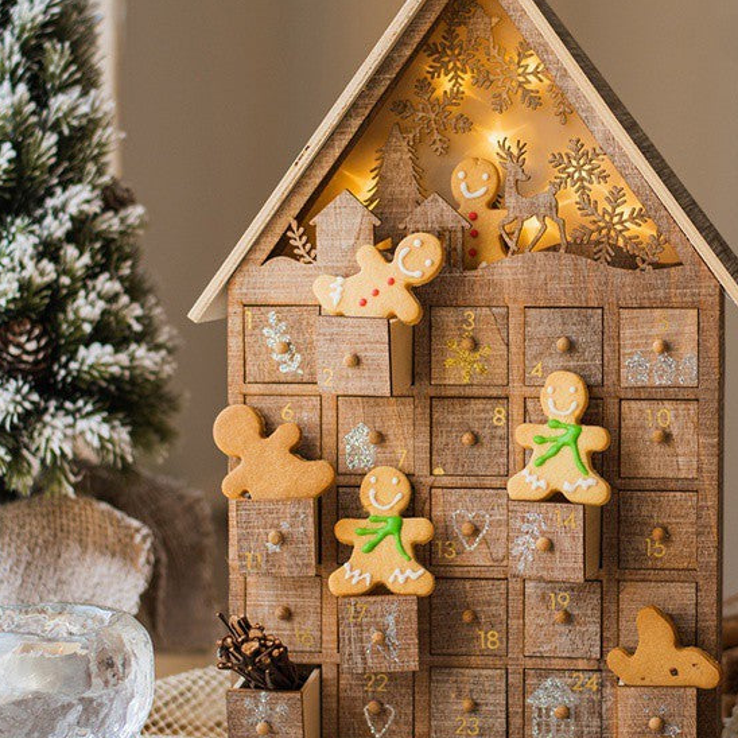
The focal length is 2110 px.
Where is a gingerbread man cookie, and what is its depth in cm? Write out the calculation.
Location: (562, 447)
Edge pixels: (559, 492), (564, 371)
Apparent size = sqrt((564 - 559)^2 + (492 - 371)^2) = 121 px
Real size ≈ 5.9 cm
Depth = focal length * real size / apparent size = 2110 * 5.9 / 121 = 102.9 cm
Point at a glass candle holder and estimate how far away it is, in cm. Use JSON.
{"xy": [53, 679], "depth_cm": 101.2}
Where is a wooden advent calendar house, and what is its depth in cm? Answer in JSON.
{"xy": [474, 377], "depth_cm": 105.8}
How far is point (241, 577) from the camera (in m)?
1.076
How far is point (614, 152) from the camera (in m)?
1.041
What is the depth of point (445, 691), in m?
1.069
